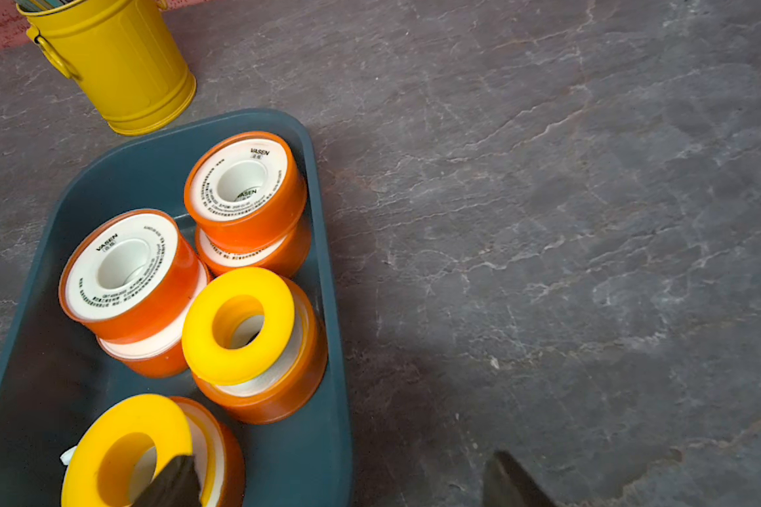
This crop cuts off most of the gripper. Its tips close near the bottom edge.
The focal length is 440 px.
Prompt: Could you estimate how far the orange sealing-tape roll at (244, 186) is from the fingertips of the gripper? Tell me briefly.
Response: Around 21.1 centimeters to the orange sealing-tape roll at (244, 186).

